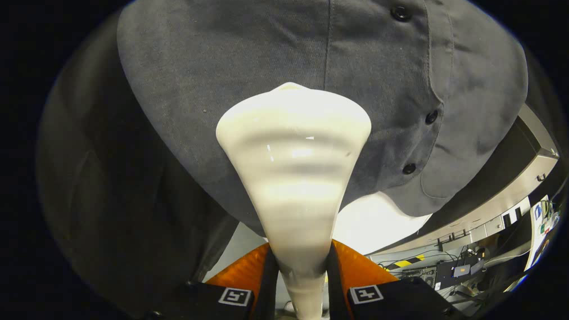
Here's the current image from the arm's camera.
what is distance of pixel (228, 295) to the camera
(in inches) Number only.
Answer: 2.3
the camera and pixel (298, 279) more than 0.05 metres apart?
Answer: Yes
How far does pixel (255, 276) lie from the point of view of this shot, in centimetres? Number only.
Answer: 8.5
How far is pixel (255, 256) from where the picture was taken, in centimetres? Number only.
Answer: 11.2
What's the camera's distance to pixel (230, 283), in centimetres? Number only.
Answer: 7.6
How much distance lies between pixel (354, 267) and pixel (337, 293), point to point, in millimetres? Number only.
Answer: 28
